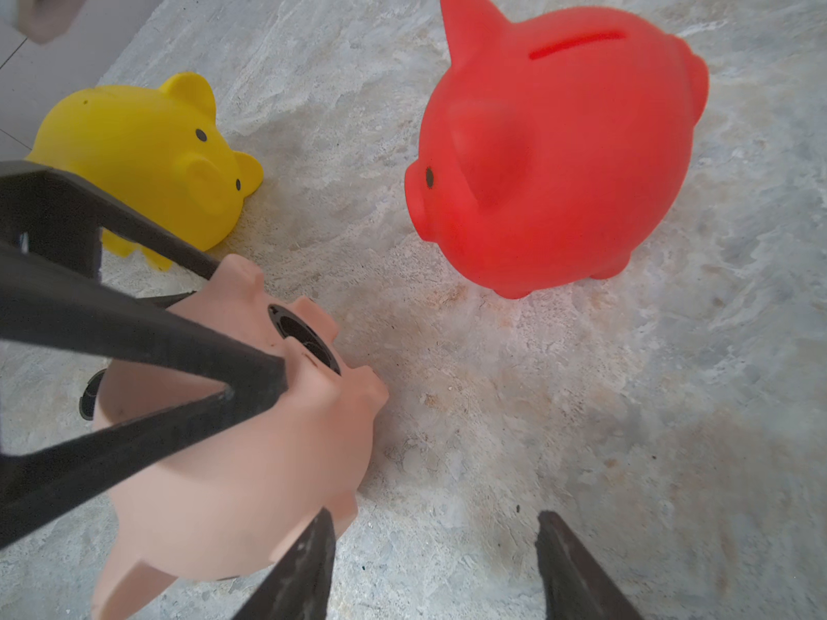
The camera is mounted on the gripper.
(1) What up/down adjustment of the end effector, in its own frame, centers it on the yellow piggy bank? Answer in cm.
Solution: up: 9.0 centimeters
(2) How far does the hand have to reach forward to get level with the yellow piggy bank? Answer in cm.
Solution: 17.5 centimeters
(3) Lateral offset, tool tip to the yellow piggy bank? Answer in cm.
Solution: left: 18.3 centimeters
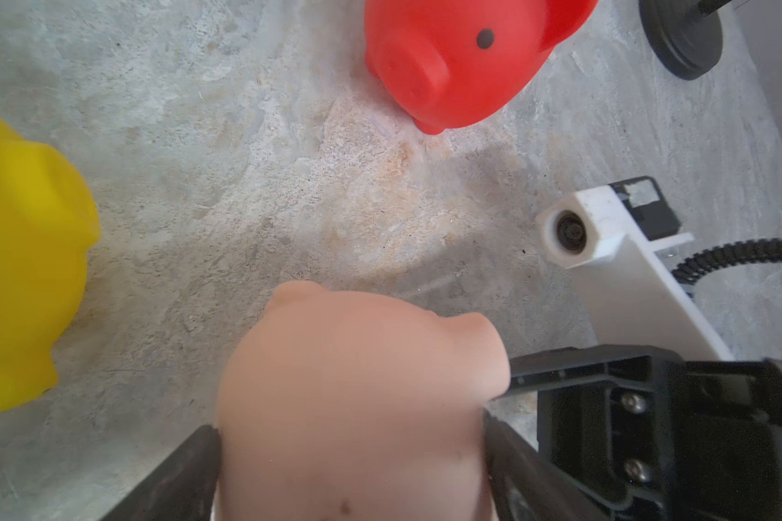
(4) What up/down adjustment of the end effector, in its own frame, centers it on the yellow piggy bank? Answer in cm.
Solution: up: 6.1 centimeters
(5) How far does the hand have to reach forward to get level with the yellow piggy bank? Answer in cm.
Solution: 1.6 centimeters
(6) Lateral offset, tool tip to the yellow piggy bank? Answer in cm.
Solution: left: 9.1 centimeters
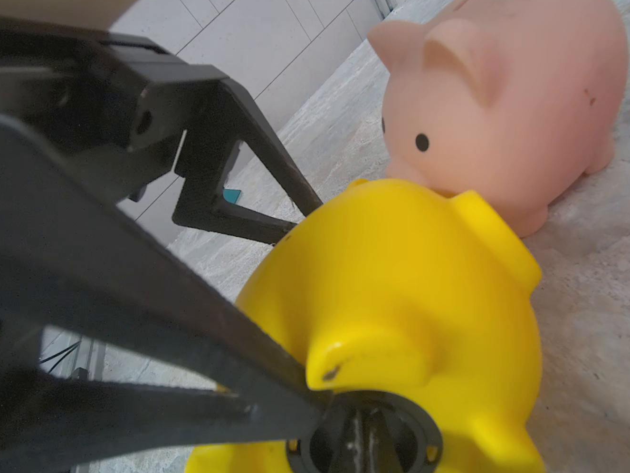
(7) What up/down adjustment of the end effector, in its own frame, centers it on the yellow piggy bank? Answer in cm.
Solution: up: 4.2 centimeters
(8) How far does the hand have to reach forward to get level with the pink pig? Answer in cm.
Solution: 6.7 centimeters
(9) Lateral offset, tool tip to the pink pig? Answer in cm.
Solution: right: 5.2 centimeters
